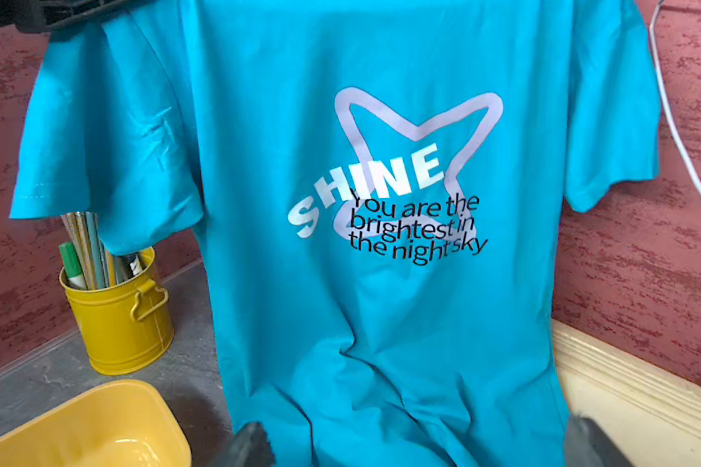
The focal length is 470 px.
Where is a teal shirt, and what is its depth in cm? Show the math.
Position in the image: (384, 82)
Opposite edges: (30, 104), (556, 233)
Span in pixels = sqrt((556 - 30)^2 + (233 - 104)^2) = 542 px
Real span ≈ 40.6 cm
Distance = focal length * real span / span in pixels = 470 * 40.6 / 542 = 35.2 cm
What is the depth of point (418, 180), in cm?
42.3
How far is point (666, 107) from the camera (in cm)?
45.7
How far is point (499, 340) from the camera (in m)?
0.485
